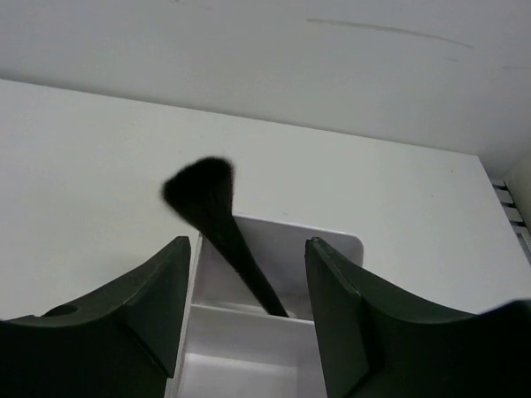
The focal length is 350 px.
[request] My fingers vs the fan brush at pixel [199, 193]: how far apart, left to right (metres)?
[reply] Left: 0.023 m
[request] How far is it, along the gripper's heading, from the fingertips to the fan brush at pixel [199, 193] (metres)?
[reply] 0.031 m
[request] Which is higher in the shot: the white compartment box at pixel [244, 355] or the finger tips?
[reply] The finger tips
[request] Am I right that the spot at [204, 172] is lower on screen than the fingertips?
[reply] No
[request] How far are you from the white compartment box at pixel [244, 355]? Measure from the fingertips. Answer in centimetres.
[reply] 14.6 cm
